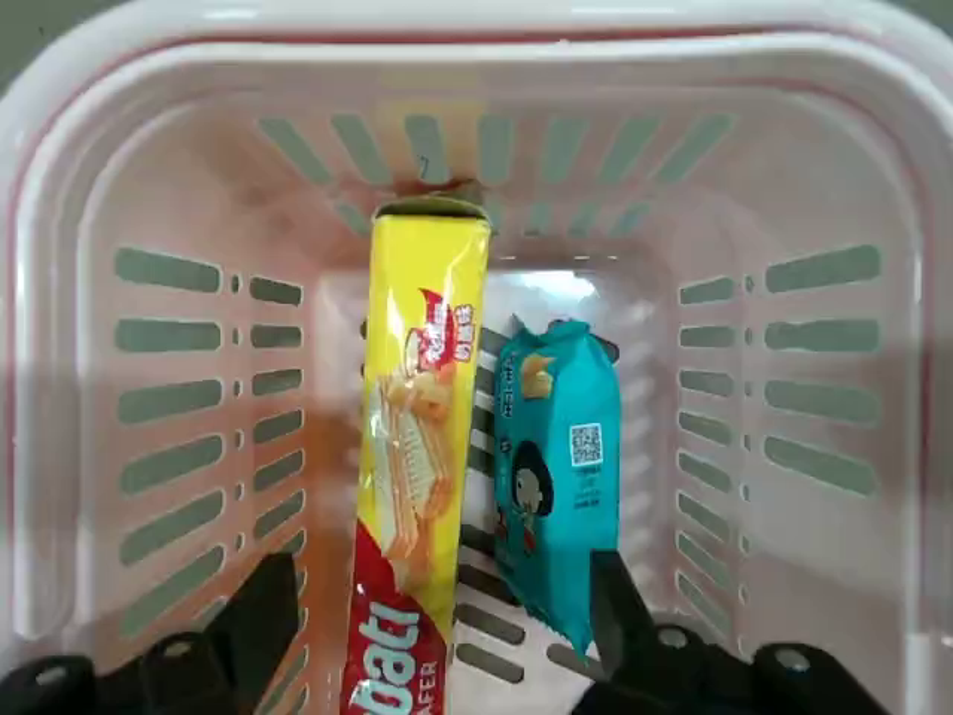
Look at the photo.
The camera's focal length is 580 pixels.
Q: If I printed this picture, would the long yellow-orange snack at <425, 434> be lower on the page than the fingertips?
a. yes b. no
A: b.
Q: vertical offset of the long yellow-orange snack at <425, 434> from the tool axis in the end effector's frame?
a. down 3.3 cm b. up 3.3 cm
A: b.
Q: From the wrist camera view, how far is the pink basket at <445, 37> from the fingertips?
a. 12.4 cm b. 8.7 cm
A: a.
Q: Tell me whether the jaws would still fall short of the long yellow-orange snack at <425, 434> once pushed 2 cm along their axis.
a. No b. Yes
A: a.
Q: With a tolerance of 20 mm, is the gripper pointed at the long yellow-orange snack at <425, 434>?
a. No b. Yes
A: a.
